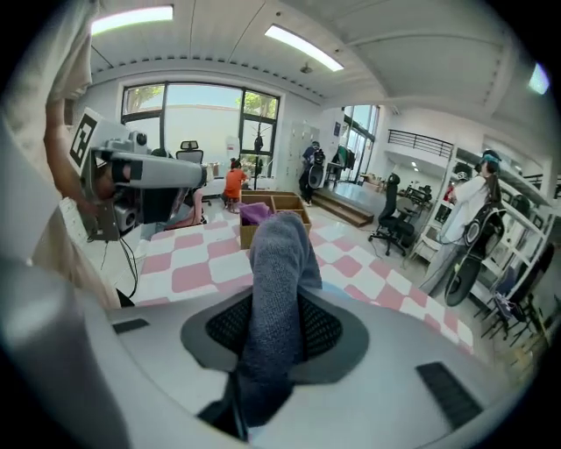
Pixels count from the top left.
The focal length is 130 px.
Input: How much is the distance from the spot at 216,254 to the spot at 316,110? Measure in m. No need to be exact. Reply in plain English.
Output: Estimated: 4.4m.
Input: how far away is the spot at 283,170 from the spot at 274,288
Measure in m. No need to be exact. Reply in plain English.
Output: Looks like 3.3m.
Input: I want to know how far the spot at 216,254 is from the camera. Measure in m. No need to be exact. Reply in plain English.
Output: 0.3m.
